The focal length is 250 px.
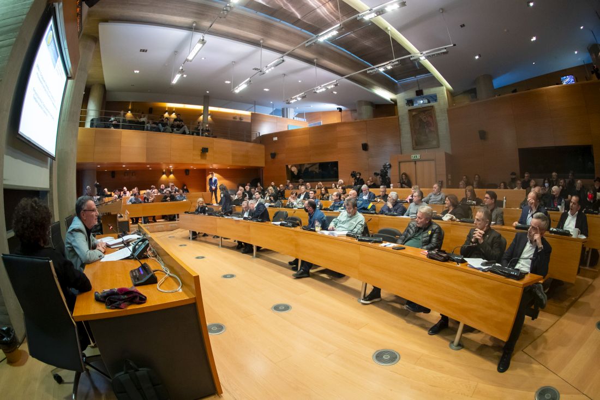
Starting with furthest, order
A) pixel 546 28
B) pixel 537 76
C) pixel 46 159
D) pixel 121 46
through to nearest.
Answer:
pixel 537 76, pixel 121 46, pixel 546 28, pixel 46 159

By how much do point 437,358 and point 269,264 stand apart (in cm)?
325

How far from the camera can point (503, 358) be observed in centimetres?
201

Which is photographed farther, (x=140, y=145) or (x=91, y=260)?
(x=140, y=145)

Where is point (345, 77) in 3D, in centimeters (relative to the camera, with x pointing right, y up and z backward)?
(196, 525, -1095)

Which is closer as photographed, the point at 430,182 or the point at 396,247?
the point at 396,247

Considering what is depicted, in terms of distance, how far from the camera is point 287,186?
43.1ft

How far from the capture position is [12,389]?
1.72 m

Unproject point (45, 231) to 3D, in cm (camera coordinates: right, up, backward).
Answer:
(-160, -20, -160)

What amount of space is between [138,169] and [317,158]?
32.3ft

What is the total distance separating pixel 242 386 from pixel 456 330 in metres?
2.13

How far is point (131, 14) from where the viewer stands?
293 inches

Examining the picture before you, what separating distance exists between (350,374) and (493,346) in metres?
1.39

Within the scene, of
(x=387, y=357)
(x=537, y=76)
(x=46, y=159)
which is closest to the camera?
(x=387, y=357)

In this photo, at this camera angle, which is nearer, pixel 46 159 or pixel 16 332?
pixel 16 332

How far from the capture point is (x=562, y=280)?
3338 millimetres

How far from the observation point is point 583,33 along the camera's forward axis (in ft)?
23.5

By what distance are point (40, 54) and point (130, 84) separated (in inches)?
473

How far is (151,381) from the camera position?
4.58ft

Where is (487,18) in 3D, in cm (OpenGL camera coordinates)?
(542, 524, -735)

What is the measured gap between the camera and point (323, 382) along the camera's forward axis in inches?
72.9

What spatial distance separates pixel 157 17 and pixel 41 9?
6.49m

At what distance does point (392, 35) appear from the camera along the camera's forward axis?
8719 mm
